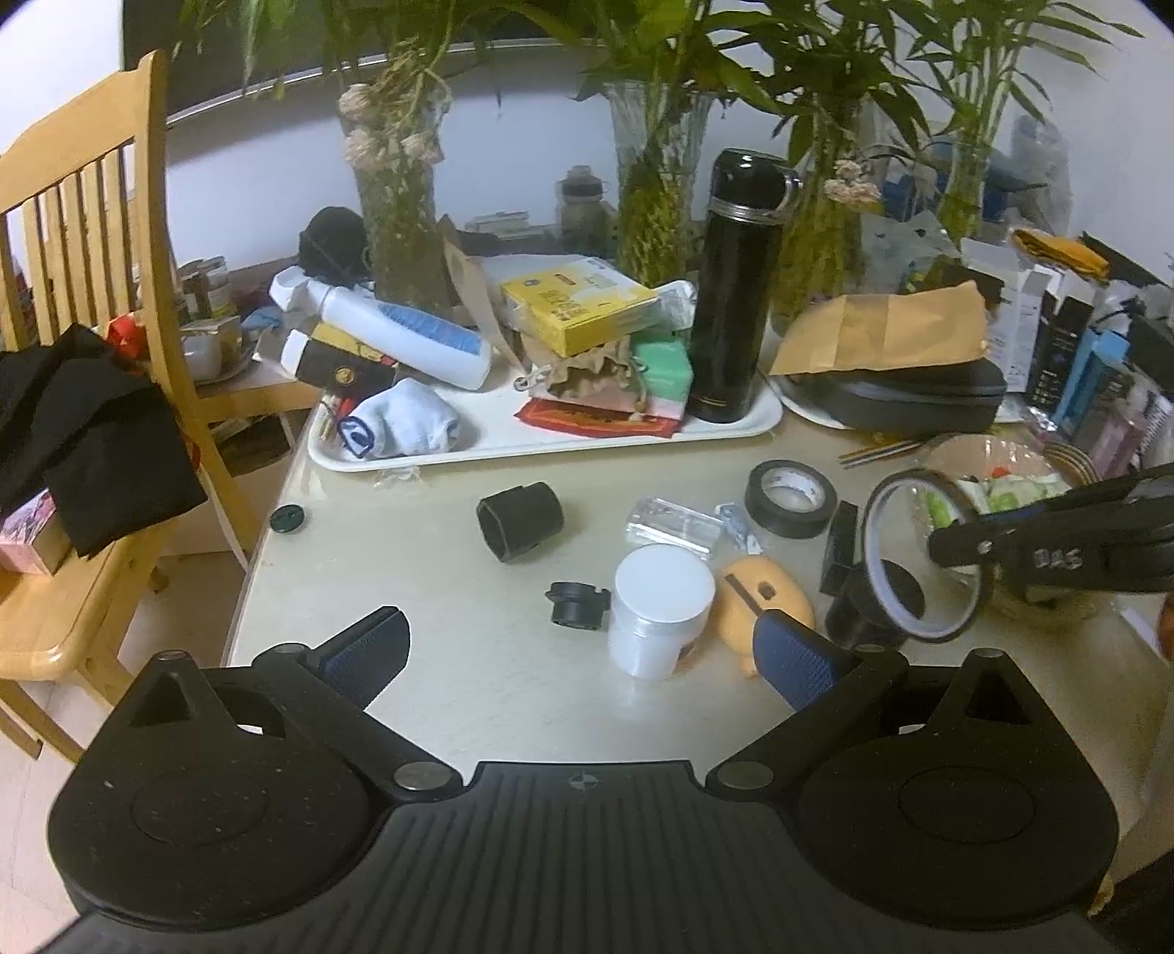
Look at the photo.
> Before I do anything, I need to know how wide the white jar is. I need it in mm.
49
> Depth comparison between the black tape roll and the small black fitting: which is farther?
black tape roll
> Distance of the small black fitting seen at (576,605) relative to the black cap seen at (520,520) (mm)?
71
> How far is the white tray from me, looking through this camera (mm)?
453
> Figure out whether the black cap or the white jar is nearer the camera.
white jar
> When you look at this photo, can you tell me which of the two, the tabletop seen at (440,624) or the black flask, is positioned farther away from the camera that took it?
black flask
